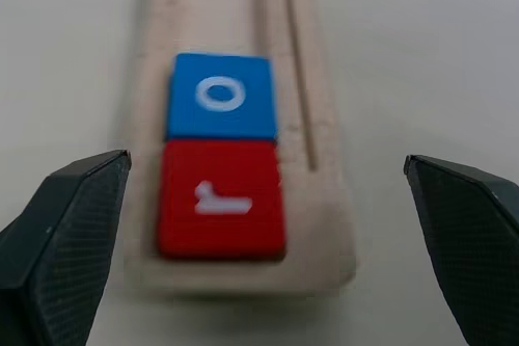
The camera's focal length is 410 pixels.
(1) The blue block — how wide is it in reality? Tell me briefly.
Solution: Somewhere near 3.0 cm.
